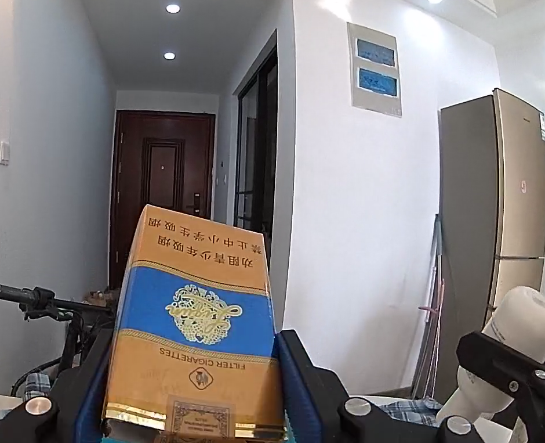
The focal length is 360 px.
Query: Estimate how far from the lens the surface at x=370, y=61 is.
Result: About 178.8 centimetres from the camera.
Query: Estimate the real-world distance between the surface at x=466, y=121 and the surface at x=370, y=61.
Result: Approximately 61.9 centimetres.
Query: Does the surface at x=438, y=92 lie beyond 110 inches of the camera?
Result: no
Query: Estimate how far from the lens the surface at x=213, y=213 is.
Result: Close to 420.6 centimetres.
